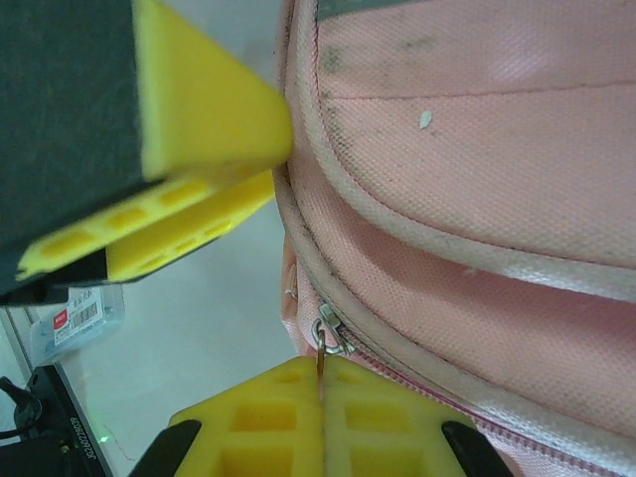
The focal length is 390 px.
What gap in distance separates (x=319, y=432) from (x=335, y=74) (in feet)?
0.232

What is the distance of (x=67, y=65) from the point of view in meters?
0.068

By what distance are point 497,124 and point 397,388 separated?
0.052m

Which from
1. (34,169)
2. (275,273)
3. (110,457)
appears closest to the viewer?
(34,169)

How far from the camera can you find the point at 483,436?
59 millimetres

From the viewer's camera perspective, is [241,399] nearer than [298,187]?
Yes

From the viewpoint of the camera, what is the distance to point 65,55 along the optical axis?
0.068 meters

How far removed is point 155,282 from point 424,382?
26.9cm

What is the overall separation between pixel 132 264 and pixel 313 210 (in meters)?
0.058

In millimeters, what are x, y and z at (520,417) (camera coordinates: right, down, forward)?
(36, 32, 68)

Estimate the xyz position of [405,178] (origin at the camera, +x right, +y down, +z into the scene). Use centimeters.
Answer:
(1.8, -1.1, 7.6)

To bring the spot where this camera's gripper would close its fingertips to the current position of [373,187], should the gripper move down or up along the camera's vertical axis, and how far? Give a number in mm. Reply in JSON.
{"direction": "up", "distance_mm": 44}

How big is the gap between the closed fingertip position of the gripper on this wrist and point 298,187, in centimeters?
4.8

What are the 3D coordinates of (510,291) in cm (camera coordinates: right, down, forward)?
(3.6, 1.0, 7.2)

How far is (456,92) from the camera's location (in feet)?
0.244

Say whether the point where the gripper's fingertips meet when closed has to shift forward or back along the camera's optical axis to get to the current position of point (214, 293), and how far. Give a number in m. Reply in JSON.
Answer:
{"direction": "forward", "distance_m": 0.174}

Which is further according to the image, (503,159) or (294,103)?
(294,103)

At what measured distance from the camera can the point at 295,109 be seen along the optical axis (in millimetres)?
97

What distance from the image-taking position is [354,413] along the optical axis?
0.229 ft

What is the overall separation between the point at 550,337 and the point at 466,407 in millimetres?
21

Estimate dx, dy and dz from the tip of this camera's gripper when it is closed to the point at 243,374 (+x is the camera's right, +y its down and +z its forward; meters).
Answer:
(-0.046, 0.052, 0.150)

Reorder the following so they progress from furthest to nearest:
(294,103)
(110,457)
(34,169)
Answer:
(110,457) > (294,103) > (34,169)

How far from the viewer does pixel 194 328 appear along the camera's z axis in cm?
27.4

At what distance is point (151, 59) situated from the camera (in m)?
0.069

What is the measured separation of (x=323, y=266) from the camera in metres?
0.094

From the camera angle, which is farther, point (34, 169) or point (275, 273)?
point (275, 273)

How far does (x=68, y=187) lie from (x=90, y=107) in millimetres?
15
